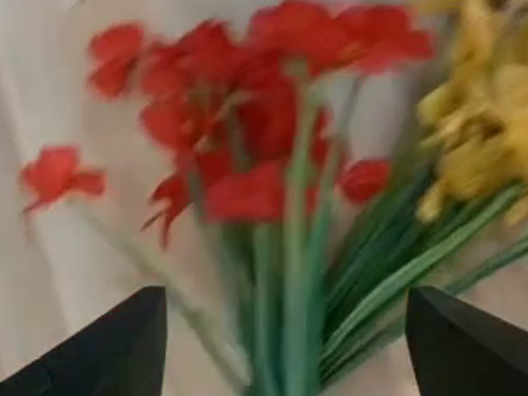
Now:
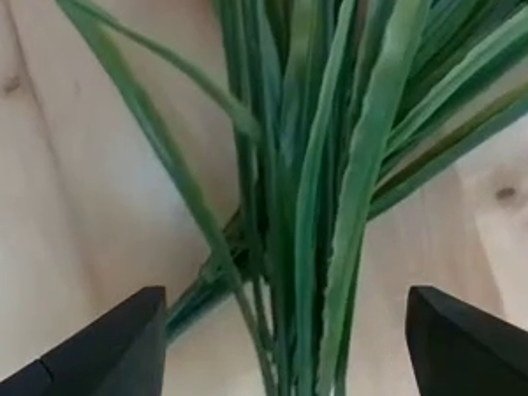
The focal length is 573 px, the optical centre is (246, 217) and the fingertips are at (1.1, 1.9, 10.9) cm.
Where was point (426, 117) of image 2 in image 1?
[354, 325]
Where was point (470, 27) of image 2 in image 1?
[383, 271]
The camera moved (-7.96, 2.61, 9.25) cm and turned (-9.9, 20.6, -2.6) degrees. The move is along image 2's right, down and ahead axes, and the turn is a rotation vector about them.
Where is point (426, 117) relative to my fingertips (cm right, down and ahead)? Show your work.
Match in image 1: (354, 325)
Lens distortion: small
Corrected for the turn = (354, 325) rotated by (9.9, -20.6, 2.6) degrees = (143, 224)
Parallax in x = 143 - 426 = -283 px
Pixels from centre = 143 - 246 = -103 px
Depth = (focal length * move right - pixels from centre * move ahead) / parallax = (573 * (-7.96) - (-103) * 9.25) / (-283) = (-4561.08 - (-952.75)) / (-283) = -3608.33 / (-283) = 12.8 cm
Right of the camera = (x - centre x) * depth / focal length = (426 - 246) * 12.8 / 573 = 4.0 cm
Down from the camera = (y - centre y) * depth / focal length = (117 - 217) * 12.8 / 573 = -2.2 cm
Offset = (right, down, depth) - fingertips = (4.0, -2.2, 12.8) - (1.1, 1.9, 10.9) = (2.9, -4.1, 1.9) cm
Between the fingers? no
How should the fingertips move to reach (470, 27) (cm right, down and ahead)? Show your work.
Match in image 1: (383, 271)
Lens distortion: small
Corrected for the turn = (383, 271) rotated by (9.9, -20.6, 2.6) degrees = (173, 172)
Parallax in x = 173 - 470 = -297 px
Pixels from centre = 173 - 246 = -73 px
Depth = (focal length * move right - pixels from centre * move ahead) / parallax = (573 * (-7.96) - (-73) * 9.25) / (-297) = (-4561.08 - (-675.25)) / (-297) = -3885.83 / (-297) = 13.1 cm
Right of the camera = (x - centre x) * depth / focal length = (470 - 246) * 13.1 / 573 = 5.1 cm
Down from the camera = (y - centre y) * depth / focal length = (27 - 217) * 13.1 / 573 = -4.3 cm
Offset = (right, down, depth) - fingertips = (5.1, -4.3, 13.1) - (1.1, 1.9, 10.9) = (4.0, -6.2, 2.2) cm
Between the fingers? no
